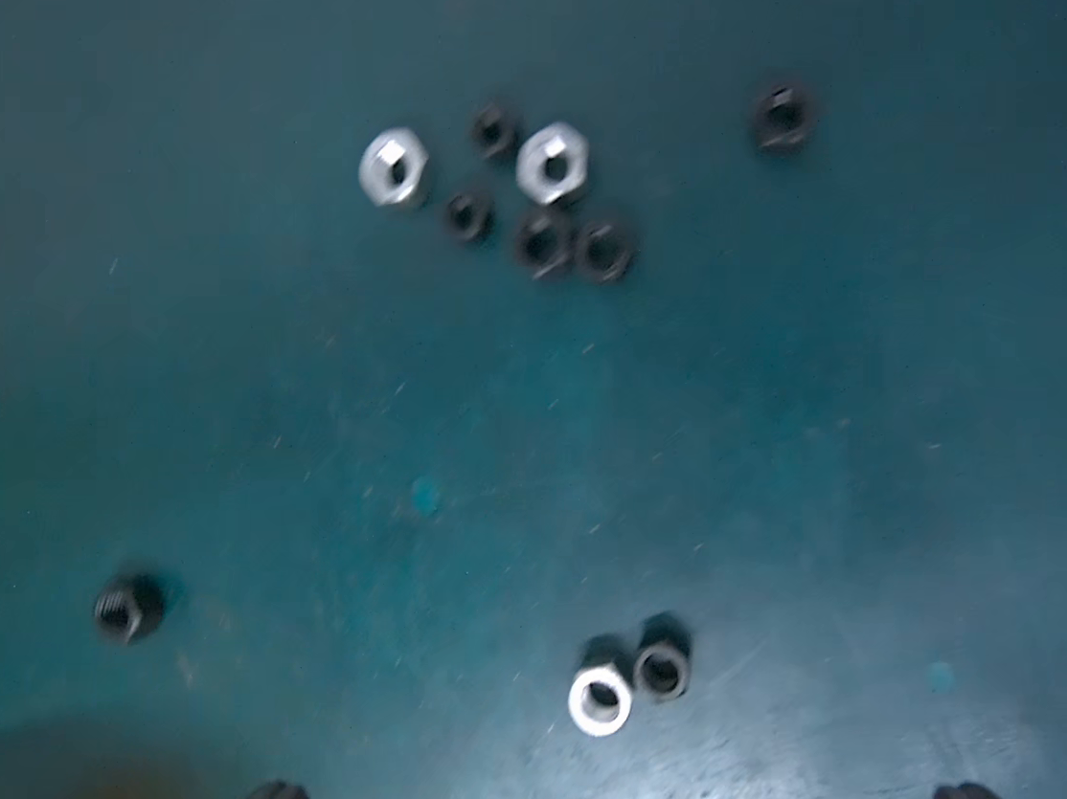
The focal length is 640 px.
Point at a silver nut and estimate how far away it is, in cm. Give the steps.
Position in the image: (552, 158)
Opposite edges: (516, 164), (587, 164)
Size in the image = 587 − 516 = 71 px
True size ≈ 2.7 cm
Depth = focal length × true size / size in the image = 640 × 2.7 / 71 = 24.3 cm
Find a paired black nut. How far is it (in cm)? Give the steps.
Position in the image: (130, 605)
Opposite edges: (96, 624), (162, 591)
Size in the image = √((162 − 96)² + (624 − 591)²) = 74 px
True size ≈ 3.2 cm
Depth = focal length × true size / size in the image = 640 × 3.2 / 74 = 27.7 cm
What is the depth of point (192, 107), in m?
0.285
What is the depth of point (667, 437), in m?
0.253
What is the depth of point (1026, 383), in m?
0.230
